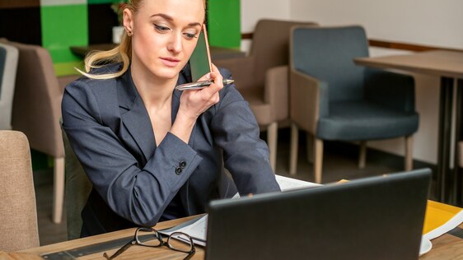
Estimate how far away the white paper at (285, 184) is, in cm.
173.3
